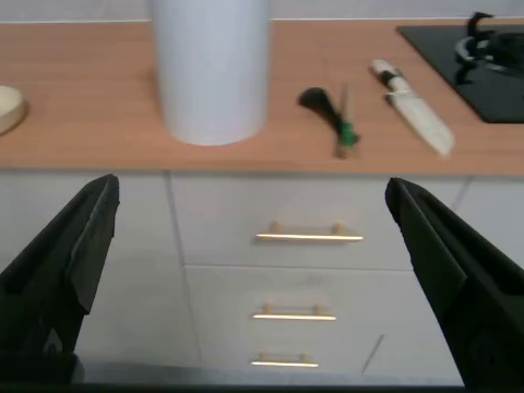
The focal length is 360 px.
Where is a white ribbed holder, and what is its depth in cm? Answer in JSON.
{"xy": [212, 32], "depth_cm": 38.4}
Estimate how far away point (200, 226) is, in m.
0.572
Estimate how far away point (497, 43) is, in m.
0.615
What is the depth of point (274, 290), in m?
0.702
